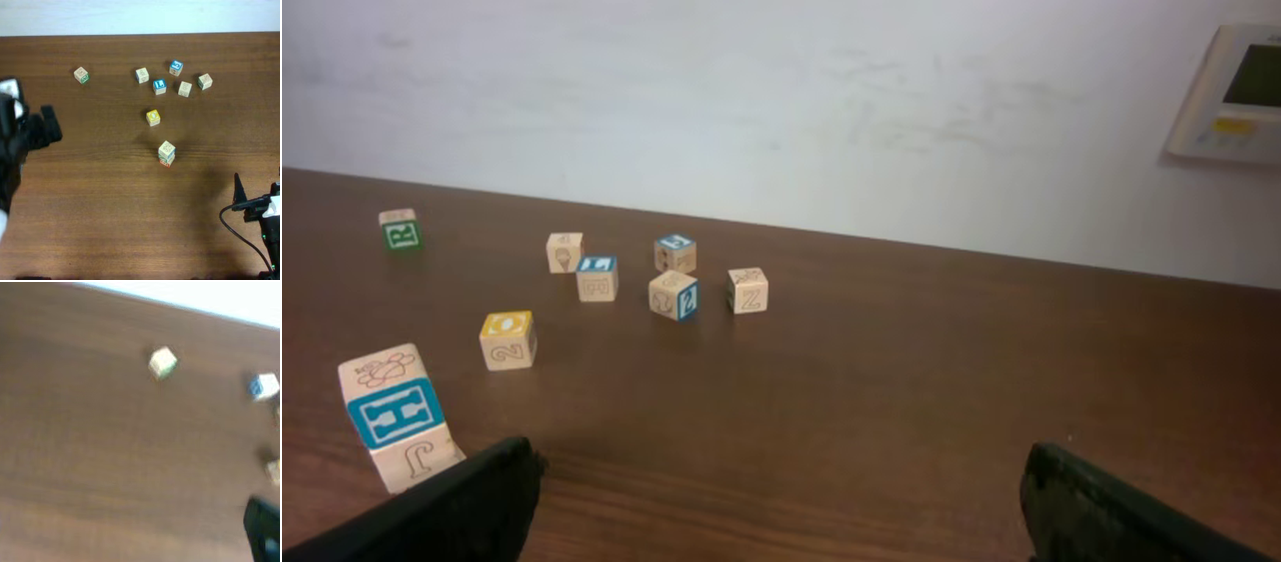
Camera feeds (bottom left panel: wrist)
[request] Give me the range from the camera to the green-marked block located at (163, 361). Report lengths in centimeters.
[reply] It's roughly 41.4 cm from the lens.
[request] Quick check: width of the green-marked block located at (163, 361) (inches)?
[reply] 1.9 in
